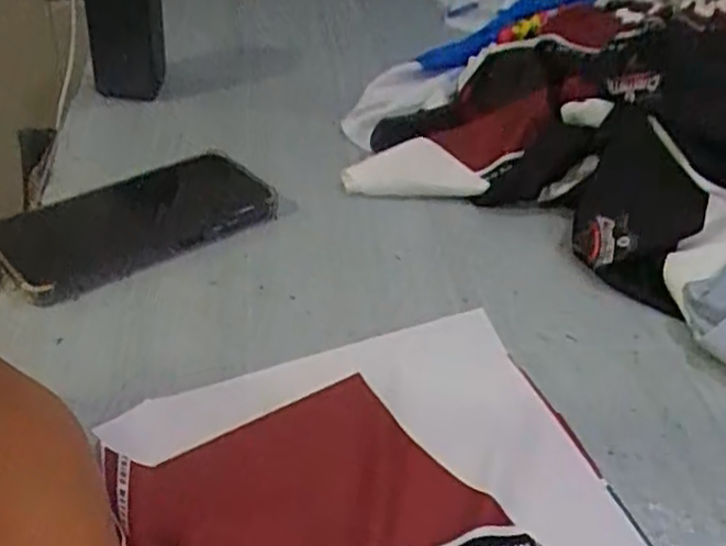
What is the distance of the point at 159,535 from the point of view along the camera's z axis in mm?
303

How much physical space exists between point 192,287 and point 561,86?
0.903 ft

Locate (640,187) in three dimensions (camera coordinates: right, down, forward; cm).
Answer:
(17.3, -5.3, 46.5)

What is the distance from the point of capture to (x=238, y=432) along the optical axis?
1.171ft

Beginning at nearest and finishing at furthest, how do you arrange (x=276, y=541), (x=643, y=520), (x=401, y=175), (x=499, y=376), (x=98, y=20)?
(x=276, y=541) < (x=643, y=520) < (x=499, y=376) < (x=401, y=175) < (x=98, y=20)

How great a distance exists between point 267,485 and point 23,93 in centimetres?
46.0

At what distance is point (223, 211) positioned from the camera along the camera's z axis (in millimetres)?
499

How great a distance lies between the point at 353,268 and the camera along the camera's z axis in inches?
18.50

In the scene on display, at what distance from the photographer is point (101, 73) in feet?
2.11

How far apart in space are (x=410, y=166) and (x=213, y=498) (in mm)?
283

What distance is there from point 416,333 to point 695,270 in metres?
0.17

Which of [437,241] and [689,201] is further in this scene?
[437,241]

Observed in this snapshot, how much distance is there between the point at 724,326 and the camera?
1.372 ft

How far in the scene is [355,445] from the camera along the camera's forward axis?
13.97 inches

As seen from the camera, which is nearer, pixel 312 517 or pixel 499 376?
pixel 312 517

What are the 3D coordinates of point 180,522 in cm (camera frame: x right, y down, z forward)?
(-7.6, 10.4, 30.8)

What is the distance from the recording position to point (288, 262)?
468mm

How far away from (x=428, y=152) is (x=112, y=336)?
26.5cm

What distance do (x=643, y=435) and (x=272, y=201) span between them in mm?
273

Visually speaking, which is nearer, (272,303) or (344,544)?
(344,544)

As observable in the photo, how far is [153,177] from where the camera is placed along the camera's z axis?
49.8 cm

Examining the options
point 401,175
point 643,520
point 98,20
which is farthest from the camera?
point 98,20

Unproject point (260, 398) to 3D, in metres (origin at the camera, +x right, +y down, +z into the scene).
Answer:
(-0.051, 0.062, 0.370)
